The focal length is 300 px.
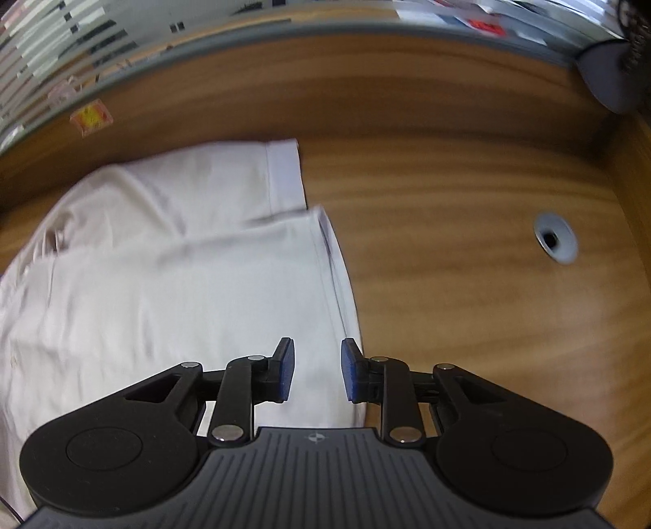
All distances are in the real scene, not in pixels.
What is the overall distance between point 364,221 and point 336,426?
17.7 centimetres

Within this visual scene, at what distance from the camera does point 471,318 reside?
0.226m

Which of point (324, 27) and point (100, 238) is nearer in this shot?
point (324, 27)

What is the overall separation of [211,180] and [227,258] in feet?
0.323

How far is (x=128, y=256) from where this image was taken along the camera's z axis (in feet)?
0.918

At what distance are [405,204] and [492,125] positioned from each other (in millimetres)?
147

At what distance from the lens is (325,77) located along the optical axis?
234 millimetres

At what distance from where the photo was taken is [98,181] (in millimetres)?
316

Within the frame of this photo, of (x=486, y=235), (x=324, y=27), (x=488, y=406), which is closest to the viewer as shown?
(x=488, y=406)

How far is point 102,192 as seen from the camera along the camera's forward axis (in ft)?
1.019

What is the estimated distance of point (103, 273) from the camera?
27.7 cm

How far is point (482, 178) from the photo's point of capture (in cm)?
27.9

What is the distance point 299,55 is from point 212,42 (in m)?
0.082

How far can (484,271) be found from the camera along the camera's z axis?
0.788 ft

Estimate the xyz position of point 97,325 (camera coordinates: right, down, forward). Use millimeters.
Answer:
(-230, 52, 256)

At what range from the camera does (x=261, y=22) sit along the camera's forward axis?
0.630 ft

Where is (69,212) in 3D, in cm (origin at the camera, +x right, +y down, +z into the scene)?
(-32.9, -8.6, 30.0)

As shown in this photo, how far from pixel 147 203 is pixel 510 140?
0.429 meters

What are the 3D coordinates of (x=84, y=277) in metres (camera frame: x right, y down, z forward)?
(-0.265, 0.001, 0.274)

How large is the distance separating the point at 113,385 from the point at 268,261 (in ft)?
0.636

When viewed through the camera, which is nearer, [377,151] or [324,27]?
[324,27]

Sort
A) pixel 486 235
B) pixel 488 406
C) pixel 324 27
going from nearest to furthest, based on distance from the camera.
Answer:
1. pixel 488 406
2. pixel 324 27
3. pixel 486 235
